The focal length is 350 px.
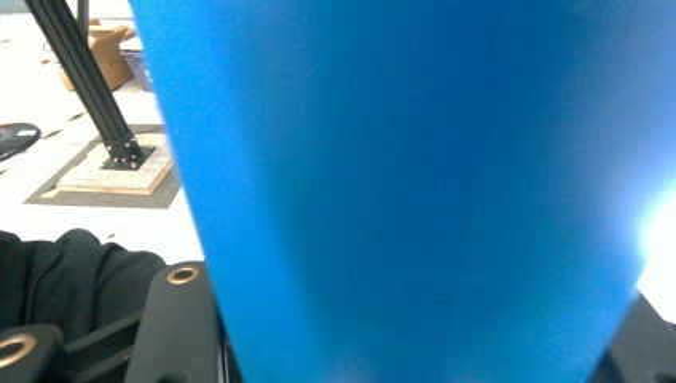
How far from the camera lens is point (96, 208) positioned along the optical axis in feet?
4.449

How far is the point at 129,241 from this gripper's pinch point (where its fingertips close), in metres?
1.345

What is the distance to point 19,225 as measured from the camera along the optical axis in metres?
1.301

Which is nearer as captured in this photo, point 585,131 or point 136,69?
point 585,131

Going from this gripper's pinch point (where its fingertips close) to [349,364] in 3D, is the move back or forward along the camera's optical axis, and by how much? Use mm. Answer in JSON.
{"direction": "back", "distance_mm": 54}

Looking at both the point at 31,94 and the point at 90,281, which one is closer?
the point at 90,281

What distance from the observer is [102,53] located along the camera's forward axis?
206.4cm

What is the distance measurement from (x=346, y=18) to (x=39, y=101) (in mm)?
2855

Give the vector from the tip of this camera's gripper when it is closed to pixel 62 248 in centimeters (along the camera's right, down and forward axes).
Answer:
(-29.1, 5.2, 24.1)

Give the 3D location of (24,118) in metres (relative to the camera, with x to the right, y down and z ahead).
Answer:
(-1.780, -0.410, 1.959)

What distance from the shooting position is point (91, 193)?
1.423 m

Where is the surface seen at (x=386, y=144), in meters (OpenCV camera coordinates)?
(0.005, -0.005, 0.038)

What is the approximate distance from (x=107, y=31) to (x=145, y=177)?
1.333 meters

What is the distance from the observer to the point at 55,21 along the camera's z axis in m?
1.132

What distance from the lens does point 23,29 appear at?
3.206m

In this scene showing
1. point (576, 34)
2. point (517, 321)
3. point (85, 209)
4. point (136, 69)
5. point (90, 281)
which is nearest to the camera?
point (576, 34)

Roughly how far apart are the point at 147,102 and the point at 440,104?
7.615 feet

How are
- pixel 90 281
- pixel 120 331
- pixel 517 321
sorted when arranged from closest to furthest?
pixel 517 321 → pixel 120 331 → pixel 90 281

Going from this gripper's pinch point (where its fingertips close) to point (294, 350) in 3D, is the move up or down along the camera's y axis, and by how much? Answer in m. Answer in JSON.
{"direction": "down", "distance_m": 0.021}

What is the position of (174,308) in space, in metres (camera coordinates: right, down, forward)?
(-0.034, 0.025, 0.072)

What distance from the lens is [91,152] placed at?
1627mm

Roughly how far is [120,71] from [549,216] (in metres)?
2.679

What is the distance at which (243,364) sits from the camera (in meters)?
0.069

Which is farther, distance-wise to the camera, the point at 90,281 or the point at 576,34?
the point at 90,281

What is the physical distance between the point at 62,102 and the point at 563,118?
273.7 cm

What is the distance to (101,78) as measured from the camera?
1.316 meters
